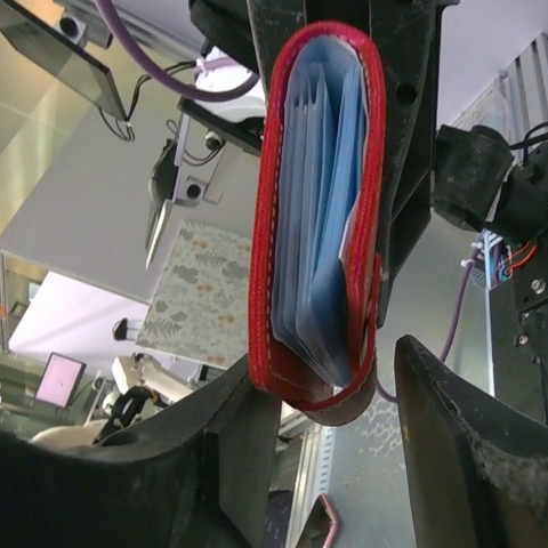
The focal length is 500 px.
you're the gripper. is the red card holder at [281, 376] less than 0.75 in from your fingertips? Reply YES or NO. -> NO
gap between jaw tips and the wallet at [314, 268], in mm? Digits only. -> 58
